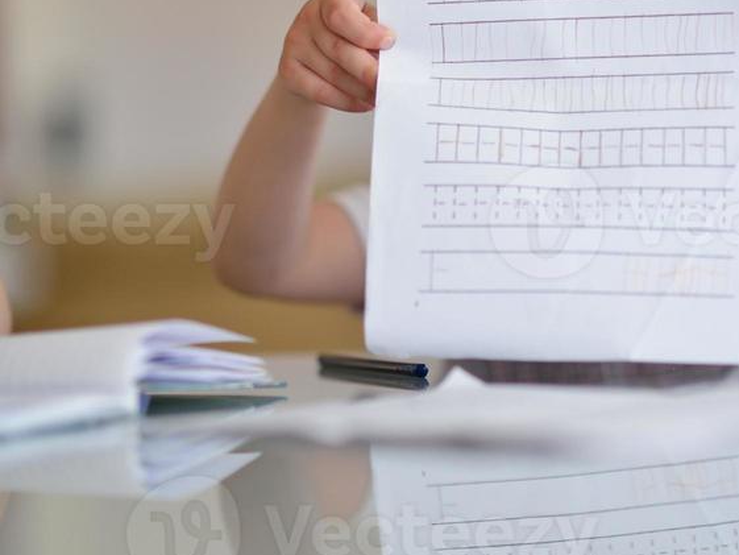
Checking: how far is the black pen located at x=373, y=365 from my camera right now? The depth is 111.8 centimetres.
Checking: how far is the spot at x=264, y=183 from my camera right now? The depth is 133.2 centimetres.
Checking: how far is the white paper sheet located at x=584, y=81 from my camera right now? The depth is 106.3 centimetres.
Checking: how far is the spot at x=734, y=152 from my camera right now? The depth is 104.8 centimetres.
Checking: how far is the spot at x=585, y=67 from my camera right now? The depth is 106.2 centimetres.
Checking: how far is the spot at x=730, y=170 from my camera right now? The depth is 104.8 centimetres.
